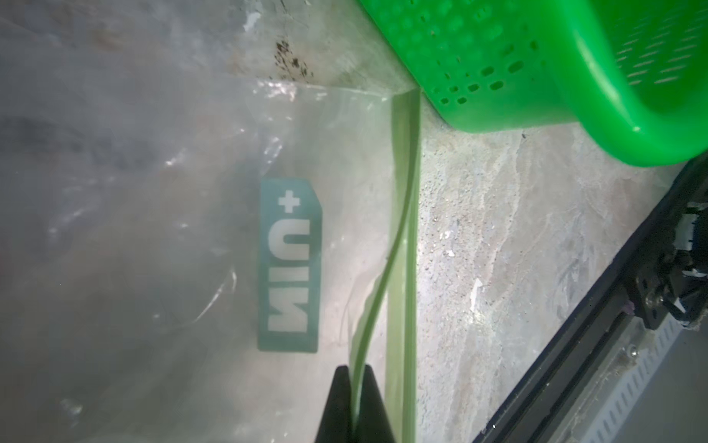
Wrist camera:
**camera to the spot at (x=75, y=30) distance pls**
10.5 centimetres

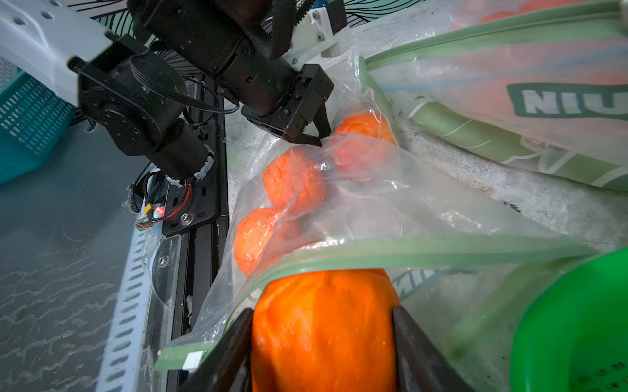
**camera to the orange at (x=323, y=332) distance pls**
6.6 centimetres

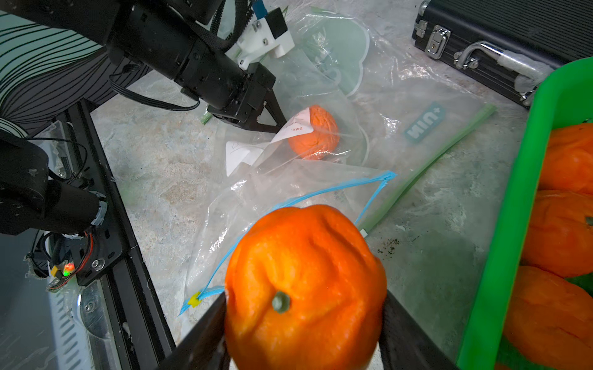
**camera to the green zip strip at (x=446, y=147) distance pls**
27.7 centimetres

